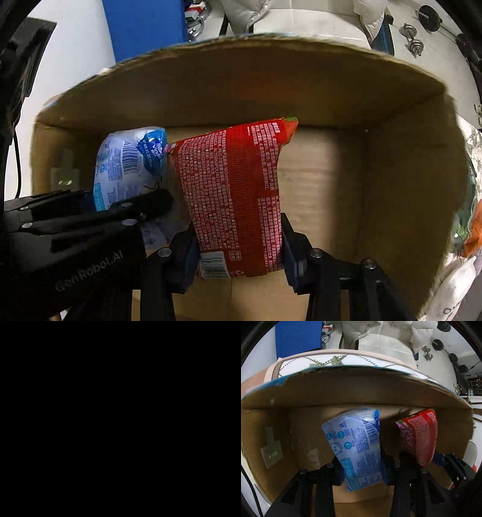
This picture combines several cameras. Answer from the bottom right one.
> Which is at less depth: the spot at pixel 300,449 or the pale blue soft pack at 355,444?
the pale blue soft pack at 355,444
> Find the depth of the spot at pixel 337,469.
3.1 inches
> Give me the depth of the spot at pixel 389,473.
2.8 inches
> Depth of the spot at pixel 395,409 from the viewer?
6.0 inches
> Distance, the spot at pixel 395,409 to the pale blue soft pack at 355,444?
3.9 inches
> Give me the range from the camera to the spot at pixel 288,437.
4.6 inches
